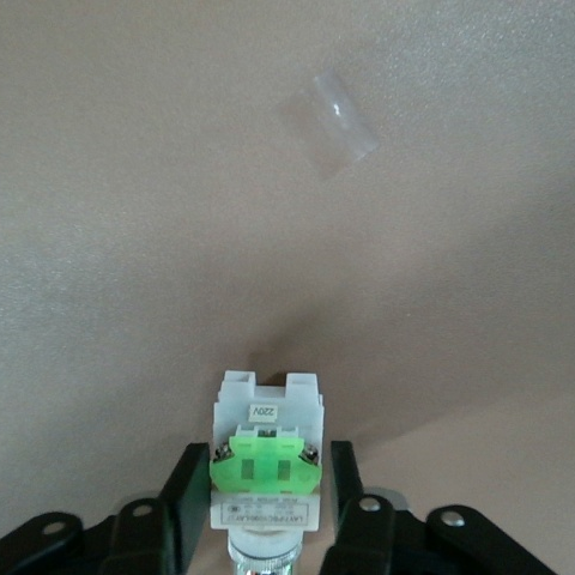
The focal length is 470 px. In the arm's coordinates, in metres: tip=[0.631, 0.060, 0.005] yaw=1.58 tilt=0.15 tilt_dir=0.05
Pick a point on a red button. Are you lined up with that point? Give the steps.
Red button: at (266, 460)
Spot straight below the gripper: (270, 468)
Error right in the image ≈ 0.000 m
Error up in the image ≈ 0.012 m
Image right, in the arm's axes = (cos(yaw), sin(yaw)) = (cos(1.58), sin(1.58)) = (-0.009, 1.000)
Image up, in the arm's axes = (-sin(yaw), cos(yaw)) = (-1.000, -0.009)
Move = error right * image right + error up * image up = 0.000 * (-0.009, 1.000) + 0.012 * (-1.000, -0.009) = (-0.012, 0.000) m
New position = tip + move = (0.631, 0.060) + (-0.012, 0.000) = (0.619, 0.060) m
Length of the move = sqrt((-0.012)^2 + 0.000^2) = 0.012 m
Lined up (within 0.02 m)? 0.012 < 0.02, so yes
